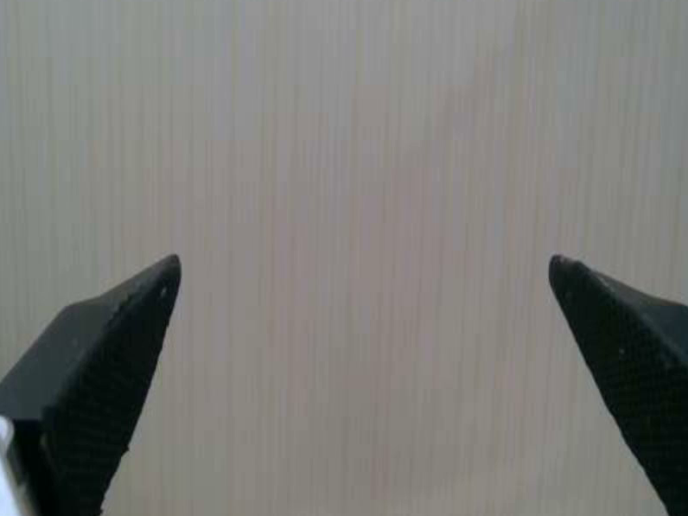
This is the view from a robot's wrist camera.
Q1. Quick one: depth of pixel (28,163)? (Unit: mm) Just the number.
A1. 589

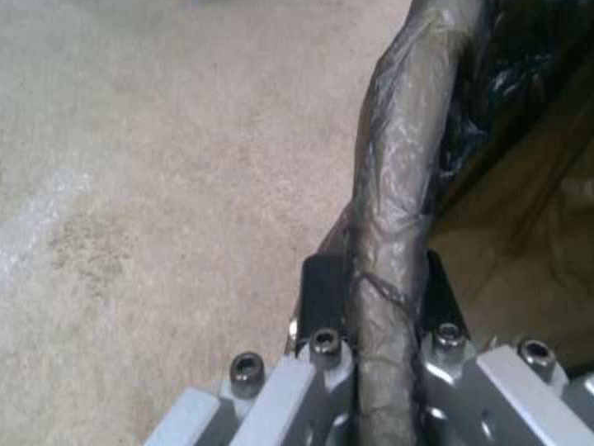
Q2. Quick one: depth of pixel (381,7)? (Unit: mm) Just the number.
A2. 712

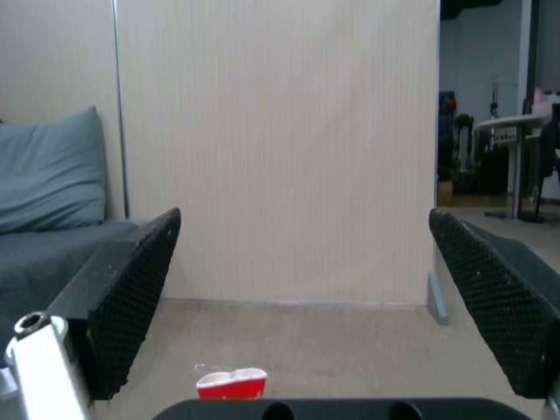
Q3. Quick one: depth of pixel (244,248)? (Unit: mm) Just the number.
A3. 1251

